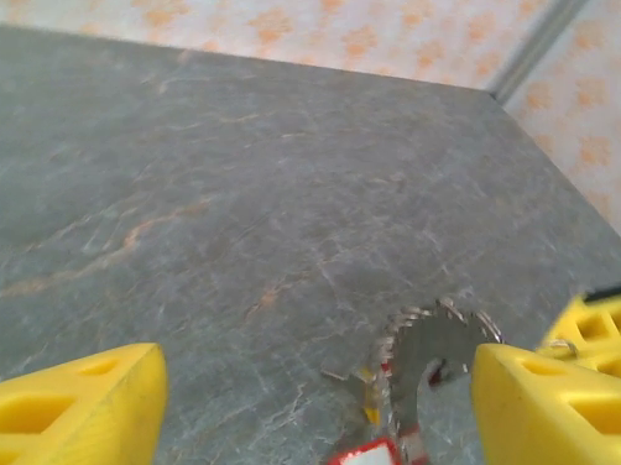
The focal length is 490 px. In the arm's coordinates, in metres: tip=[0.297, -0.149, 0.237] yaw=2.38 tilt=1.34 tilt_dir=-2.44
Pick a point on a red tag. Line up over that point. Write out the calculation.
Red tag: pixel (364, 461)
Going straight down, the gripper lands: below the picture
Error right in the picture ≈ 0.105 m
Error up in the picture ≈ 0.058 m
Picture right, in the arm's axes = (cos(yaw), sin(yaw)) = (cos(2.38), sin(2.38)) = (-0.724, 0.690)
Picture up, in the arm's axes = (-sin(yaw), cos(yaw)) = (-0.690, -0.724)
Move = error right × picture right + error up × picture up = 0.105 × (-0.724, 0.690) + 0.058 × (-0.690, -0.724) = (-0.116, 0.030) m
Target = tip + move = (0.297, -0.149) + (-0.116, 0.030) = (0.181, -0.119) m
Length of the move = √((-0.116)² + 0.030²) = 0.120 m
Already lined up (within 0.02 m)? 0.120 ≥ 0.02, so no
